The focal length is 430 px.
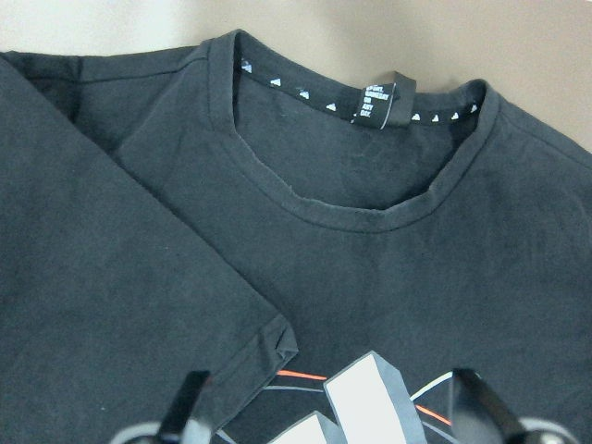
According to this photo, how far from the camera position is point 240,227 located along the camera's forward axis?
27.1 cm

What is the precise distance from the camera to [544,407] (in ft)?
0.970

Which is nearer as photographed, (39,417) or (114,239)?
(39,417)

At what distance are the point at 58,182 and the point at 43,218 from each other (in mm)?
23

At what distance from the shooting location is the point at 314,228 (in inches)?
11.15

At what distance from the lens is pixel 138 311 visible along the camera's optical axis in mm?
238

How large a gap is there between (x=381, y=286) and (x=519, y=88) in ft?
0.734

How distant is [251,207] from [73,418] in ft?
0.488

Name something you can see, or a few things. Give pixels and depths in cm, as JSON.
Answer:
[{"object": "collar", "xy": [370, 213], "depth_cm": 29.5}, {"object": "folded sleeve", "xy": [121, 305], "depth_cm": 23.7}]

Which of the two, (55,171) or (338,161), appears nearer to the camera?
(55,171)

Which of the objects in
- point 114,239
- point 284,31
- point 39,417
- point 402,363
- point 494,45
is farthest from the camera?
point 494,45

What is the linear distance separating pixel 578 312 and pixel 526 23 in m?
0.258

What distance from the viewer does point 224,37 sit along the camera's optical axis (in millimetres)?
281

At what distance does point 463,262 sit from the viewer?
0.305m

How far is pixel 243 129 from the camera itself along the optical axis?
290 mm

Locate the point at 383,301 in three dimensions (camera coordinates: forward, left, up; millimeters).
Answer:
(283, -57, -50)

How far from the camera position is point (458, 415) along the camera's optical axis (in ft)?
0.411

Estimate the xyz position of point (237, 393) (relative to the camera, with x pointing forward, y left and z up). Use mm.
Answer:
(239, 33, -94)
